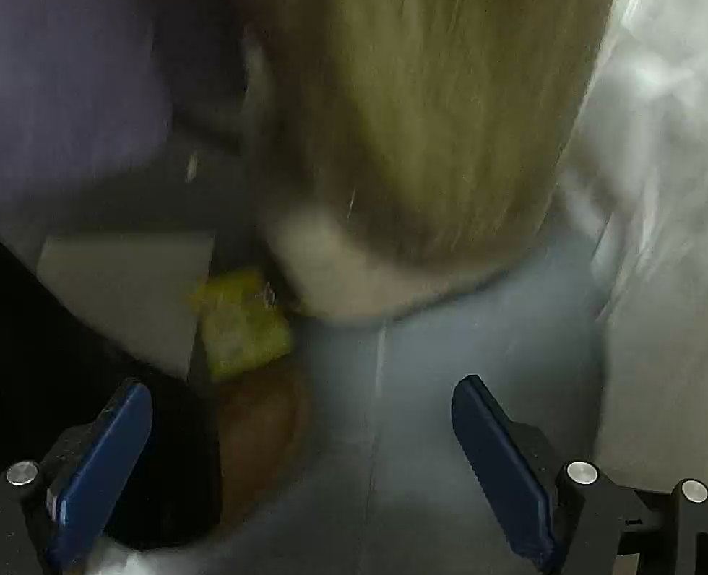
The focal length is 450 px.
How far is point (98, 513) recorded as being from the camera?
7.2cm

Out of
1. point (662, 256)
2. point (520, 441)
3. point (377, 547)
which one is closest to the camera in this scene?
point (520, 441)

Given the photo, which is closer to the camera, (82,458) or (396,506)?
(82,458)

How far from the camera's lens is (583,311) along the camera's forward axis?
1.085 feet

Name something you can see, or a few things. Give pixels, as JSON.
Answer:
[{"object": "yellow scrap", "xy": [243, 331]}]

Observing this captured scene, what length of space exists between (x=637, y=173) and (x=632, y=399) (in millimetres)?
161

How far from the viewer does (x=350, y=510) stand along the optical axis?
0.699 feet

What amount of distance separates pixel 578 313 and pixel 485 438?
0.892 feet

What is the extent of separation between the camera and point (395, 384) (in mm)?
249

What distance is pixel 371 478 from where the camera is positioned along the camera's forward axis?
0.727 feet

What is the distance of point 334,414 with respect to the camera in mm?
239

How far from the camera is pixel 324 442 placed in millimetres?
231

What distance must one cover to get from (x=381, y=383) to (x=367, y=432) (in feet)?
0.096

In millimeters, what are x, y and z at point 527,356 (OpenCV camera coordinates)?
(125, 50, 299)

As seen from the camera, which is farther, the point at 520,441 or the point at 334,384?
the point at 334,384

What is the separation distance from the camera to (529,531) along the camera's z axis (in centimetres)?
7.2

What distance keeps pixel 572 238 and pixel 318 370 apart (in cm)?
25.5

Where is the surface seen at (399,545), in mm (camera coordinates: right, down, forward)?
(27, 134, 203)
